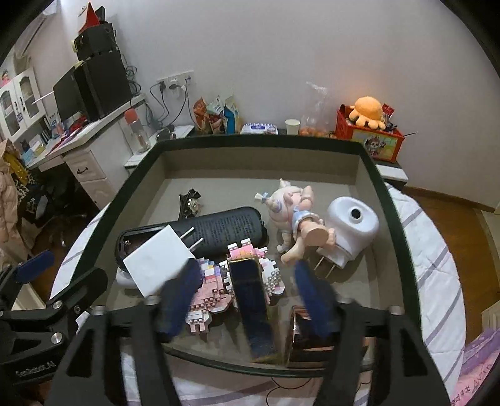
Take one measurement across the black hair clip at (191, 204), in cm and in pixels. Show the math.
Real size ≈ 2.3 cm
Opposite edges: (179, 204), (199, 204)
Apparent size = 199 - 179 = 20 px
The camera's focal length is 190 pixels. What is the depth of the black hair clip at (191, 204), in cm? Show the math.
Depth = focal length * real size / apparent size = 190 * 2.3 / 20 = 21.8 cm
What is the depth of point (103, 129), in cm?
69.8
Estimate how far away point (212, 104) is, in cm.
87.8
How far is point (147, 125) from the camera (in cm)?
102.7
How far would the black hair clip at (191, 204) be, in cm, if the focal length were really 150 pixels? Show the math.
Depth = focal length * real size / apparent size = 150 * 2.3 / 20 = 17.2 cm
